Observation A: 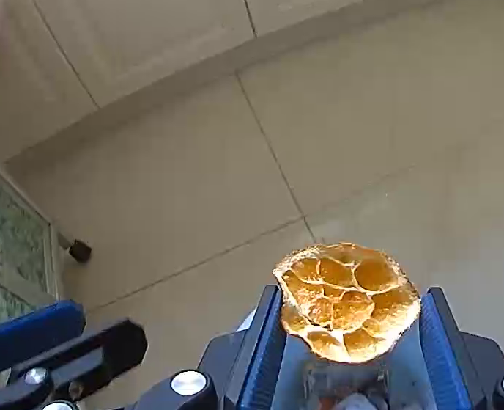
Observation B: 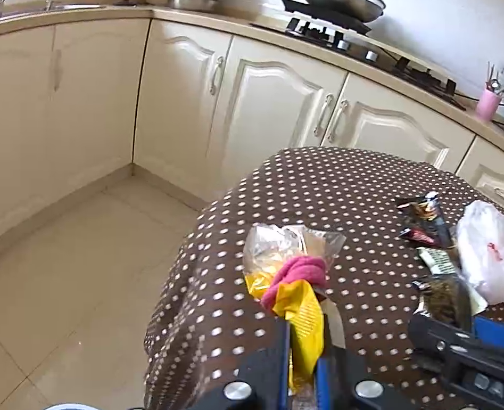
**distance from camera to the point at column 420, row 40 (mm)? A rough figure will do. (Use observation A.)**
about 1031 mm

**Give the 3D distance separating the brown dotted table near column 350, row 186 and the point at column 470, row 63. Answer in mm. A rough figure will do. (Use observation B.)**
about 1236 mm

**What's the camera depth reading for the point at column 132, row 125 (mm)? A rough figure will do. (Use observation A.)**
about 1124 mm

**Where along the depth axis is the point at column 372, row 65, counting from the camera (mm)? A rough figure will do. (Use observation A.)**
about 1016 mm

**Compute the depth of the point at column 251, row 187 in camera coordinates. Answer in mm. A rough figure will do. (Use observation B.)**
about 292 mm

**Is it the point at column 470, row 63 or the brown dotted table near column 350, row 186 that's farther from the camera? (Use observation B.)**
the point at column 470, row 63

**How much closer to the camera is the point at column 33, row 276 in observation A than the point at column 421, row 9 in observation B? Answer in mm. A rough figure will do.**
391 mm

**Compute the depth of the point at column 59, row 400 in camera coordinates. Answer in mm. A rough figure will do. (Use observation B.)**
about 638 mm

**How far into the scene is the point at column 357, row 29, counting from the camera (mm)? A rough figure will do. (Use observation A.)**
about 1105 mm

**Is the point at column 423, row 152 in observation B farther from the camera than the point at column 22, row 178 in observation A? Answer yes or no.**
no

